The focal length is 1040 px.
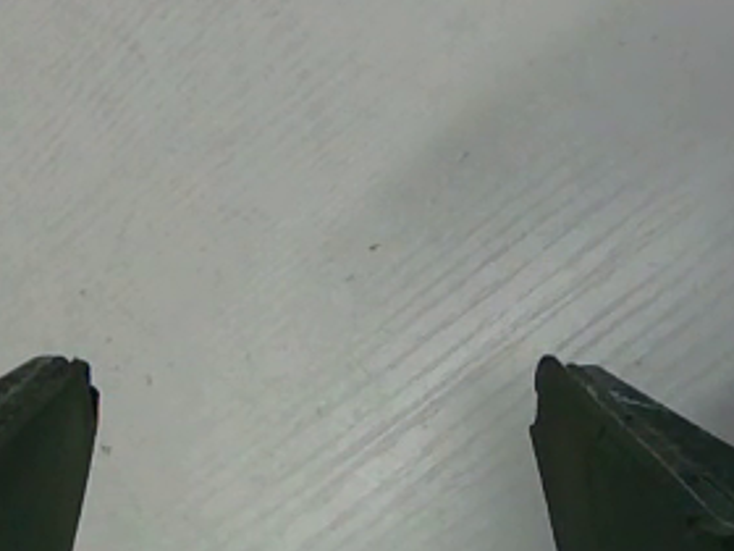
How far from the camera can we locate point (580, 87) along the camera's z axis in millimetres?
218

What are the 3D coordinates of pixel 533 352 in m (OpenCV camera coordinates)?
(0.034, 0.016, 0.217)

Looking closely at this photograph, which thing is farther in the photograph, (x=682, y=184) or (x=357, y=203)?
(x=357, y=203)

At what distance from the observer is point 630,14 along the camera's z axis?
0.705ft

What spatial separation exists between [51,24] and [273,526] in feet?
0.48

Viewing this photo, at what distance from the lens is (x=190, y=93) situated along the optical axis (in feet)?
0.84

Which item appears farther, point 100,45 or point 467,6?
point 100,45

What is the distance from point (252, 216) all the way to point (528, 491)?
8.9 cm

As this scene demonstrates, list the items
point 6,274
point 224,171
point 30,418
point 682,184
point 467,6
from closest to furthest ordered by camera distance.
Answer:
point 30,418, point 682,184, point 467,6, point 224,171, point 6,274

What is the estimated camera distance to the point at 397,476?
8.92 inches

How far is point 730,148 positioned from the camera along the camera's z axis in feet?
0.67

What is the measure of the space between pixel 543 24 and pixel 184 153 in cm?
9.3

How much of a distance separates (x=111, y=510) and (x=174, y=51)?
0.12 meters

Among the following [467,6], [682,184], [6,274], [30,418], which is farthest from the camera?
[6,274]

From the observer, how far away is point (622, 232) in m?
0.21

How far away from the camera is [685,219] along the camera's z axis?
8.17 inches

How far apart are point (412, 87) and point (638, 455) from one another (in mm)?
141

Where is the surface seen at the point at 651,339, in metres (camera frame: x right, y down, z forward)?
(0.056, 0.012, 0.208)

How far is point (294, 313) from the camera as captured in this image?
240 millimetres

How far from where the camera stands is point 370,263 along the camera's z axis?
23.3cm

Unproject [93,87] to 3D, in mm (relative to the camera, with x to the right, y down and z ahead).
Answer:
(-73, -50, 269)

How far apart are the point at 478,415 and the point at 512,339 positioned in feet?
0.06

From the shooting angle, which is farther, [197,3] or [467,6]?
[197,3]
